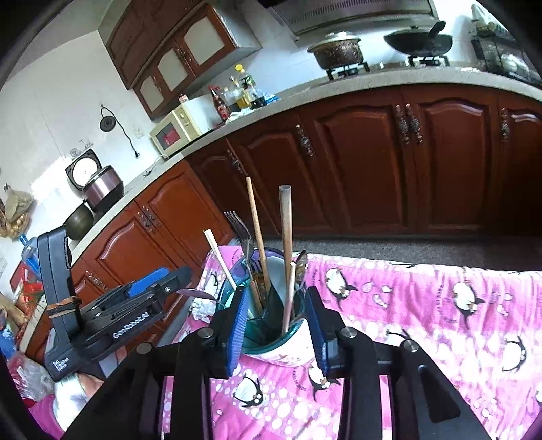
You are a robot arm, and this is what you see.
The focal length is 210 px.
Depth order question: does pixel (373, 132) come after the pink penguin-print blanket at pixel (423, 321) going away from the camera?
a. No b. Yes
b
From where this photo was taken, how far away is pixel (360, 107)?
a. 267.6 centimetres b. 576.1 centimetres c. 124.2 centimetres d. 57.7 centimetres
d
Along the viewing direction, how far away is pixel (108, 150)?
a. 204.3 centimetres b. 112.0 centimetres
b
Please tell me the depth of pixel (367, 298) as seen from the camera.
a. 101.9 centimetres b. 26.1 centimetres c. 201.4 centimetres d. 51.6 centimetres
b
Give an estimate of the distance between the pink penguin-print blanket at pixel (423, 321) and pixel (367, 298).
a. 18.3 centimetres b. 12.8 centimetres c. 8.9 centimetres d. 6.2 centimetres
c
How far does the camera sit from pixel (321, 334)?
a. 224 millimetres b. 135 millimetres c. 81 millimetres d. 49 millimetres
c
